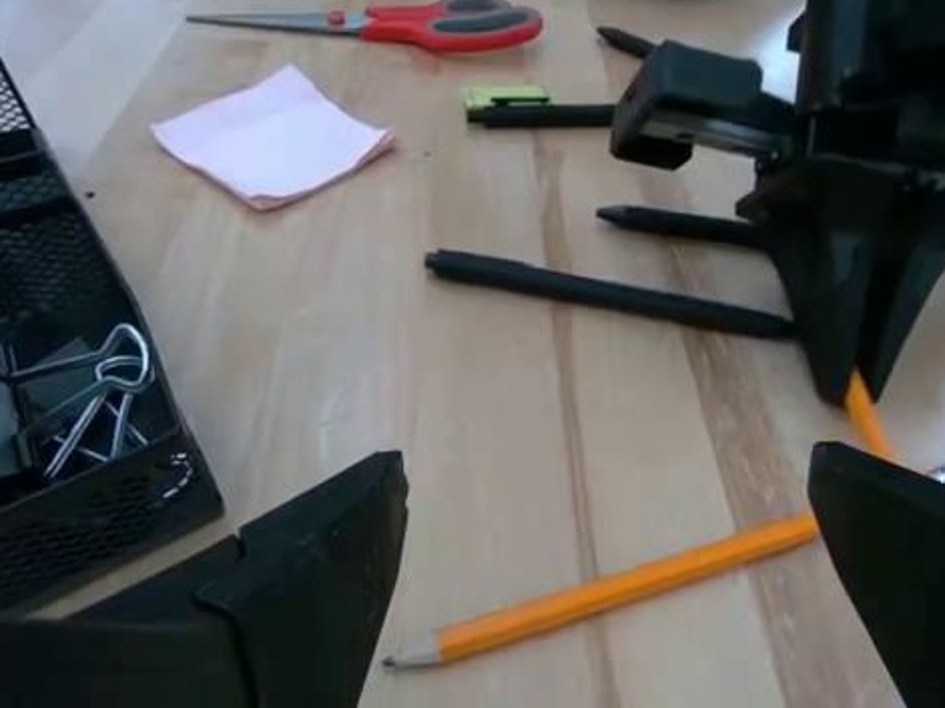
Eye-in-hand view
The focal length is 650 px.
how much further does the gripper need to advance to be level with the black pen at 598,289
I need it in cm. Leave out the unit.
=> 14
